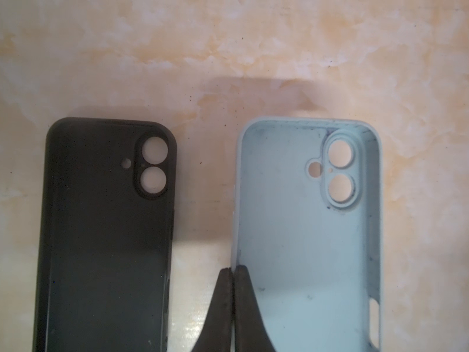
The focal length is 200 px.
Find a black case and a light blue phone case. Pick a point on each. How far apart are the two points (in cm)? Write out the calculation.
Black case: pixel (108, 224), depth ≈ 12.2 cm
Light blue phone case: pixel (307, 246), depth ≈ 10.4 cm
Difference across the image ≈ 11.7 cm
Depth difference = 12.2 − 10.4 = 1.8 cm
Total distance = √(difference across the image² + depth difference²) = √(11.7² + 1.8²) = 11.8 cm
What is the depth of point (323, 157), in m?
0.107
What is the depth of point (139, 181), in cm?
12.5
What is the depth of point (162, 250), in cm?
12.5
